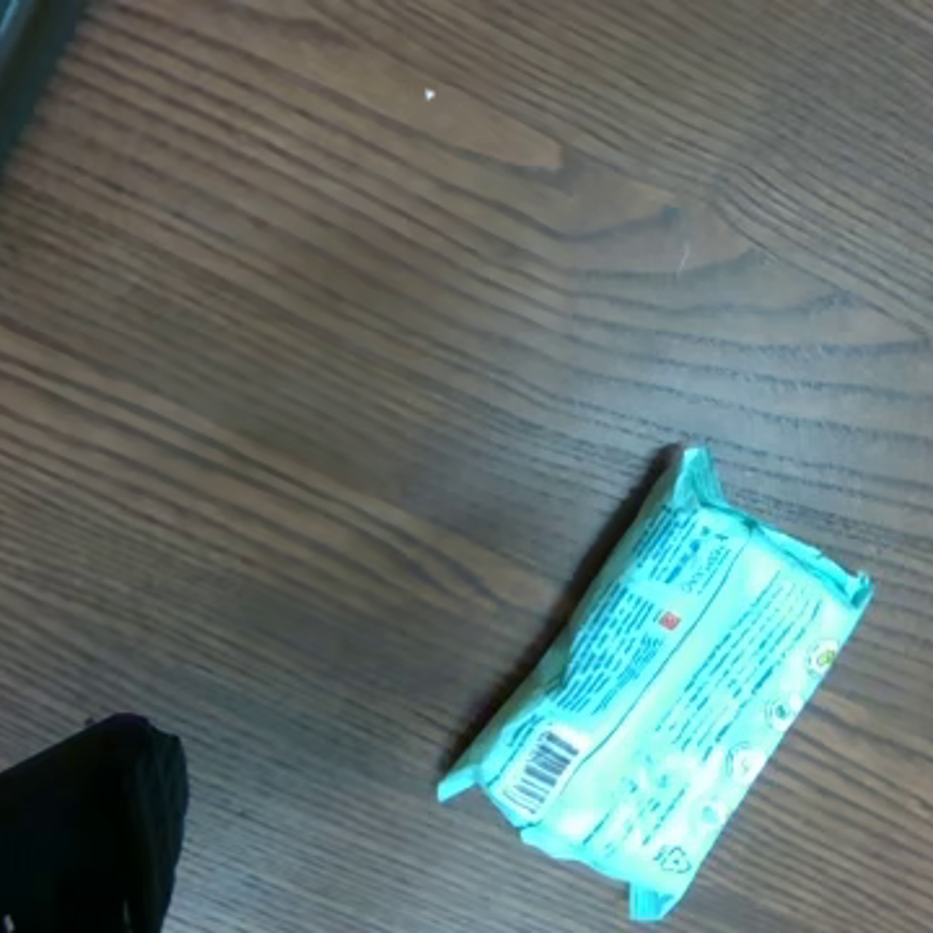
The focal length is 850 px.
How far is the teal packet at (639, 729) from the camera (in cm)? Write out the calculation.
Actual size ≈ 11.7 cm
Opposite edges: (549, 855), (780, 535)
Size in the image = sqrt((780 - 549)^2 + (855 - 535)^2) = 395 px
Depth = focal length * actual size / size in the image = 850 * 11.7 / 395 = 25.2 cm
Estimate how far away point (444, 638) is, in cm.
26.1
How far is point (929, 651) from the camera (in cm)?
27.9
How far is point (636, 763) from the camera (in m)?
0.246
